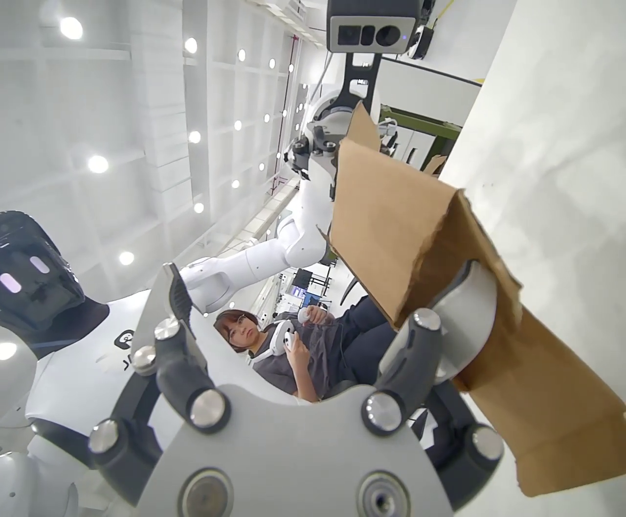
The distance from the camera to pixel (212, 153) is five hundred twenty-one centimetres.
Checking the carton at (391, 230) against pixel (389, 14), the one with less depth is the carton at (391, 230).
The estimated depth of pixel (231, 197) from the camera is six hundred thirty-one centimetres.
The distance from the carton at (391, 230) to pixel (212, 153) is five hundred eighty-eight centimetres.
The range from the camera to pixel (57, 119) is two hundred eighty-seven centimetres.
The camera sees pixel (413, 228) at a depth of ten centimetres.
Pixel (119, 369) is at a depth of thirty-two centimetres.
